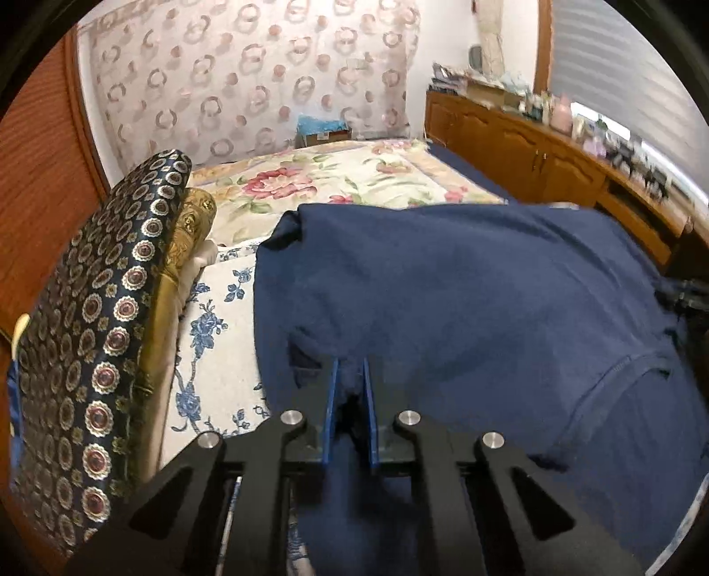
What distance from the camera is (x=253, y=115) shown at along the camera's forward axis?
4.661ft

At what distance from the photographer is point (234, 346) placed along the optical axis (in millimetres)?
162

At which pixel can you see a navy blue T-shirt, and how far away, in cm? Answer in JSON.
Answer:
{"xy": [465, 288], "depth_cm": 17.6}

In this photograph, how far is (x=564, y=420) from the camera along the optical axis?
0.364ft

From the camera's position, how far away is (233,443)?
0.215 feet

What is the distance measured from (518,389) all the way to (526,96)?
6.360 ft

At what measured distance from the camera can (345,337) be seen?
153 mm

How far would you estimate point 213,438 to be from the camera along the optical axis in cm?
6.3

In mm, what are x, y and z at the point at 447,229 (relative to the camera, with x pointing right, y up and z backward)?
(80, 55, -215)

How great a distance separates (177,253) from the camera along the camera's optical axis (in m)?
0.157

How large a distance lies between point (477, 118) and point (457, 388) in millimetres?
1818

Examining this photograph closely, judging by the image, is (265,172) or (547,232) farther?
(265,172)

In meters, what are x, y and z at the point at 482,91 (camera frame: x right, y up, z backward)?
(0.803, 1.248, -1.184)

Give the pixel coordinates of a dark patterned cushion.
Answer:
(102, 319)

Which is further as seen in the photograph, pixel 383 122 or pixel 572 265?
pixel 383 122

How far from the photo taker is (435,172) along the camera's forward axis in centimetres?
97.3

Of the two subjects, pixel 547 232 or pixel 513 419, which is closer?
pixel 513 419

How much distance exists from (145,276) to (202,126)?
183.8 centimetres

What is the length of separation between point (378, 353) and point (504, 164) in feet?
5.429
